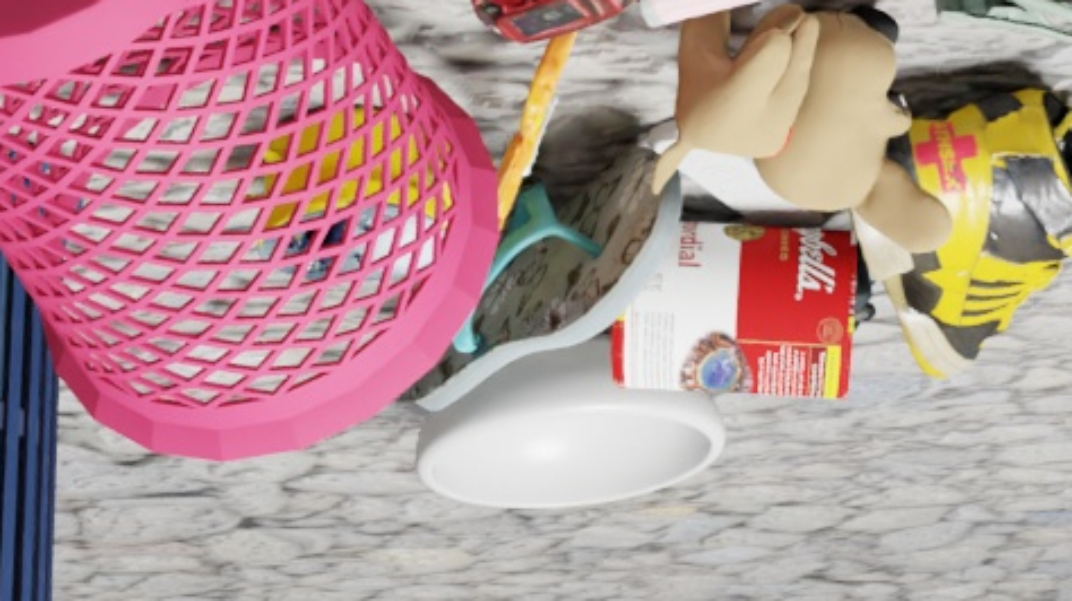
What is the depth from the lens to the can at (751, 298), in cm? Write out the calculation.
Opposite edges: (613, 326), (856, 326)
Physical size parallel to the image plane: about 12.2 cm
Apparent size = 856 - 613 = 243 px
Focal length: about 2080 px
Distance = focal length * physical size / apparent size = 2080 * 12.2 / 243 = 104.4 cm
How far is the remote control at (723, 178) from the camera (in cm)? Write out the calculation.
Opposite edges: (639, 135), (810, 223)
Physical size parallel to the image plane: about 9.4 cm
Apparent size = sqrt((810 - 639)^2 + (223 - 135)^2) = 192 px
Distance = focal length * physical size / apparent size = 2080 * 9.4 / 192 = 101.8 cm
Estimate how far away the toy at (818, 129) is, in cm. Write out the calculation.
Opposite edges: (652, 180), (911, 180)
Physical size parallel to the image plane: about 10.9 cm
Apparent size = 911 - 652 = 259 px
Distance = focal length * physical size / apparent size = 2080 * 10.9 / 259 = 87.5 cm
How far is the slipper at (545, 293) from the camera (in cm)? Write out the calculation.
Opposite edges: (658, 155), (424, 410)
Physical size parallel to the image plane: about 16.7 cm
Apparent size = sqrt((658 - 424)^2 + (410 - 155)^2) = 346 px
Distance = focal length * physical size / apparent size = 2080 * 16.7 / 346 = 100.4 cm
